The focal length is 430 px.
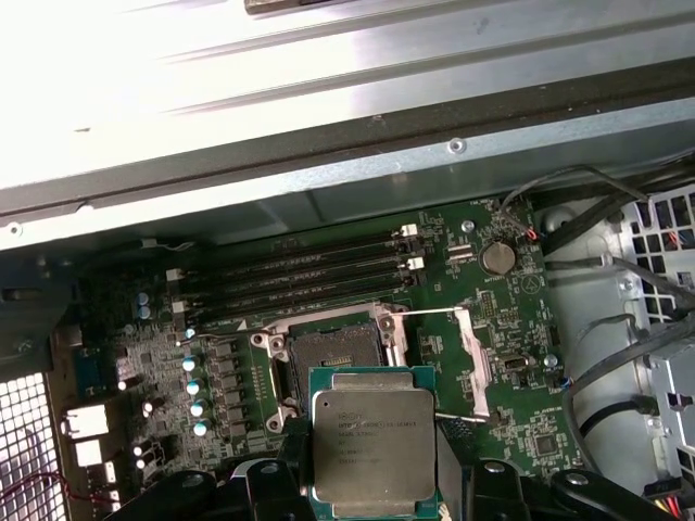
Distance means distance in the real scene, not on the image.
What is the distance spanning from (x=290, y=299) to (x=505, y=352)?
14.2cm

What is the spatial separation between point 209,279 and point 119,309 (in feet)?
0.207

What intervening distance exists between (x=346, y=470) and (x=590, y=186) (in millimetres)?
252

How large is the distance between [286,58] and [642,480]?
372mm

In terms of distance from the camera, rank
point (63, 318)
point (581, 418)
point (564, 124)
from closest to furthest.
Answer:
point (564, 124)
point (63, 318)
point (581, 418)

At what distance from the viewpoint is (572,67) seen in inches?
11.51

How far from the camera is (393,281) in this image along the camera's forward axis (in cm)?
27.4

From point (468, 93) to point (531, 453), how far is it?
24.1 cm

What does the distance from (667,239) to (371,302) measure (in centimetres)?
17.9

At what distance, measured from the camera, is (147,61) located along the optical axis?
299 millimetres

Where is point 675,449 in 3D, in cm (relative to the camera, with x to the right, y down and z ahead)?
(21.2, 11.8, 27.4)

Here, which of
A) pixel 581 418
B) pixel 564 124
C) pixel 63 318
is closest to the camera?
pixel 564 124

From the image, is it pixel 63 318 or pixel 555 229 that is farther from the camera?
pixel 555 229

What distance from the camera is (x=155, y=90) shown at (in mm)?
298

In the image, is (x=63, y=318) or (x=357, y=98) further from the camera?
(x=357, y=98)

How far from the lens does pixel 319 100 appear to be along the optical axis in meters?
0.295

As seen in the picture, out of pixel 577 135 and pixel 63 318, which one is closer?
pixel 577 135

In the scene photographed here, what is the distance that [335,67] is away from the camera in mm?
296

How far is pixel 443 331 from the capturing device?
0.904ft

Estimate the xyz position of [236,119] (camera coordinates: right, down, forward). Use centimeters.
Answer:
(-7.7, -10.2, 29.6)

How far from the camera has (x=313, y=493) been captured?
5.65 inches

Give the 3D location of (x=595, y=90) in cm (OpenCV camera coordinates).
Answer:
(7.5, -5.3, 12.8)

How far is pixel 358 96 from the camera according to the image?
0.968 ft
